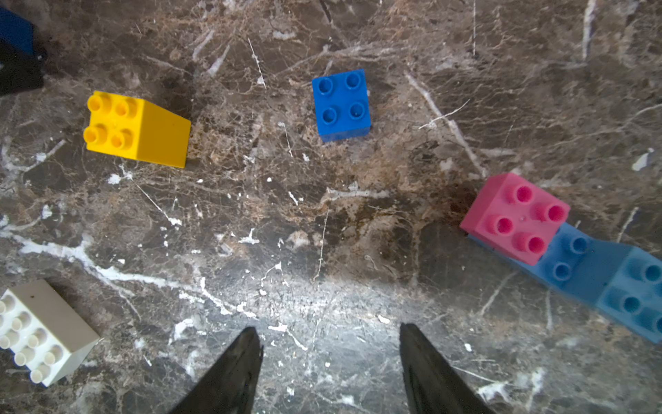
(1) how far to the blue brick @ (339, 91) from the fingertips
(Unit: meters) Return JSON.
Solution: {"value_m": 0.121}
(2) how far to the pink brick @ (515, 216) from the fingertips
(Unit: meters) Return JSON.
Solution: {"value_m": 0.102}
